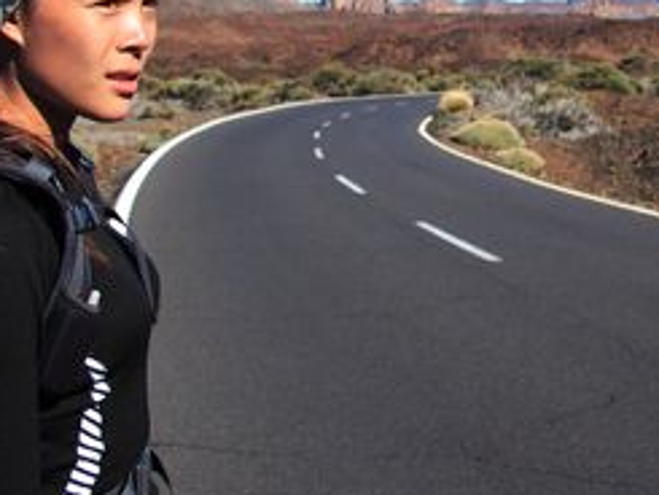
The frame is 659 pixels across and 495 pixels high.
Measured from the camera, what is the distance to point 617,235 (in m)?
11.4

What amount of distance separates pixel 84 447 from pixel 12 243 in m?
0.39

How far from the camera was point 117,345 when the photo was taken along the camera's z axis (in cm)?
168

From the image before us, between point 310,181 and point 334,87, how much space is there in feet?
137

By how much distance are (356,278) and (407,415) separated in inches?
145

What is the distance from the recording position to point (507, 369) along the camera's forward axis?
634 cm

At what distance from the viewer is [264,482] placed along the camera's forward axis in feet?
15.9

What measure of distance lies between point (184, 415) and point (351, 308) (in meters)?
2.50

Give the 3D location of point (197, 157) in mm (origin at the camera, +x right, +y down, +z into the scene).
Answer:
(-2377, -1676, 20090)

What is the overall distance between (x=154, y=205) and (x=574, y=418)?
8997 millimetres

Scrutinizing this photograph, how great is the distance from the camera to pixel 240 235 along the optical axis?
11.6 m

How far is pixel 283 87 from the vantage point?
180 feet

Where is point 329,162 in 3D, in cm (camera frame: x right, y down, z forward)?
(2, -153, 1929)

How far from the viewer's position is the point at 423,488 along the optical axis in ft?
15.2

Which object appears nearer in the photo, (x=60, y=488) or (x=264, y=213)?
(x=60, y=488)

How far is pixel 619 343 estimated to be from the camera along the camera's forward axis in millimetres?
6860

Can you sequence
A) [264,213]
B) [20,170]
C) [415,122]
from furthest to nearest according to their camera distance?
[415,122] → [264,213] → [20,170]

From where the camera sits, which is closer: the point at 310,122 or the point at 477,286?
the point at 477,286

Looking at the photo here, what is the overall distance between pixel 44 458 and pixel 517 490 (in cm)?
318

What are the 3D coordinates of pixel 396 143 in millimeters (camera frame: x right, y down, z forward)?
(1475, -2261, 23207)

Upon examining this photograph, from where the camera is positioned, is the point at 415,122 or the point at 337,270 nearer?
the point at 337,270

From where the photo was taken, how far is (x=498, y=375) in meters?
6.23

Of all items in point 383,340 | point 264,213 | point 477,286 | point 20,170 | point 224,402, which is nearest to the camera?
point 20,170
